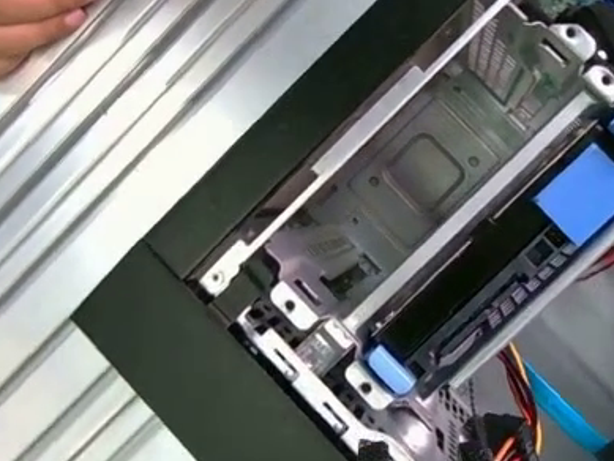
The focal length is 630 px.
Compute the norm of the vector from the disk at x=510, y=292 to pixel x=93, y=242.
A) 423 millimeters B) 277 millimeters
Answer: B
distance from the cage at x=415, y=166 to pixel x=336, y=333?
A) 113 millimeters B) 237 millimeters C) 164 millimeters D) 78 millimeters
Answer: C
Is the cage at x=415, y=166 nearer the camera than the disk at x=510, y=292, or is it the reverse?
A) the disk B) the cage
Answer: A
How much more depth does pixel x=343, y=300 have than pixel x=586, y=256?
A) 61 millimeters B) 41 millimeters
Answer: B
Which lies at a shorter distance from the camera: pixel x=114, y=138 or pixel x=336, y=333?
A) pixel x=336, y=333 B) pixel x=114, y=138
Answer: A
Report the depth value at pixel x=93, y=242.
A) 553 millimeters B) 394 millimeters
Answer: B
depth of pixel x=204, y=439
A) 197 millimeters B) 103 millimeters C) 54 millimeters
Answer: A
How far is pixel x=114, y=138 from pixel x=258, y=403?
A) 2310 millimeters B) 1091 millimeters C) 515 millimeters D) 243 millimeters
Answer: D
